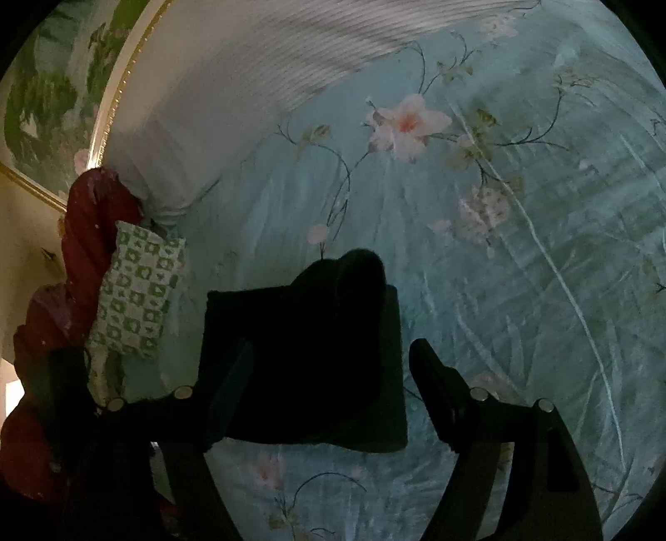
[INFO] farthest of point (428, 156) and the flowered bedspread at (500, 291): point (428, 156)
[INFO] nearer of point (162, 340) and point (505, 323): point (505, 323)
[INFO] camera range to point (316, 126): 31.7 centimetres
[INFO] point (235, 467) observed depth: 22.2 centimetres
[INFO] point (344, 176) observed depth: 27.6 centimetres
